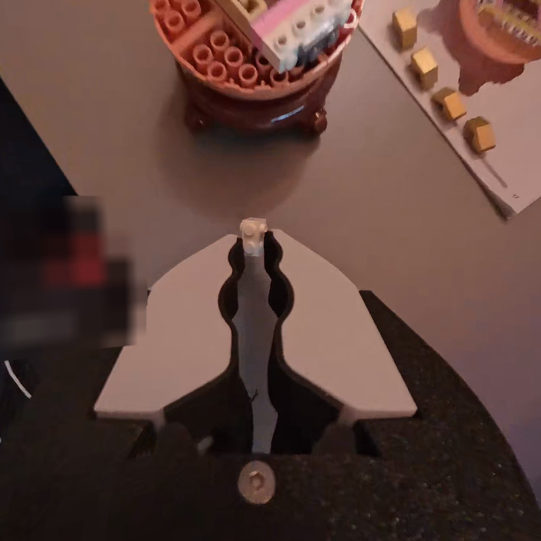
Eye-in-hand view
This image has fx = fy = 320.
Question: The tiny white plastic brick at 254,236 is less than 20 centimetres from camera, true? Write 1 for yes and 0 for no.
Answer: 1

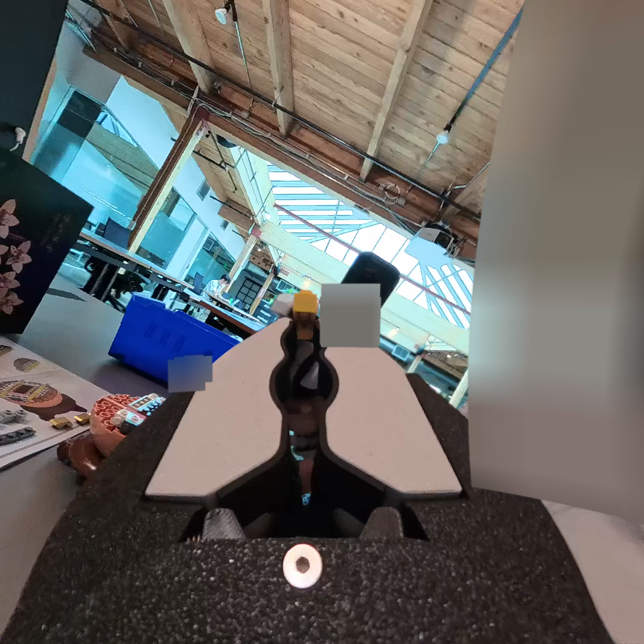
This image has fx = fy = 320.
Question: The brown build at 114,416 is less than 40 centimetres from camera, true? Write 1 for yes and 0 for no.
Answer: 1

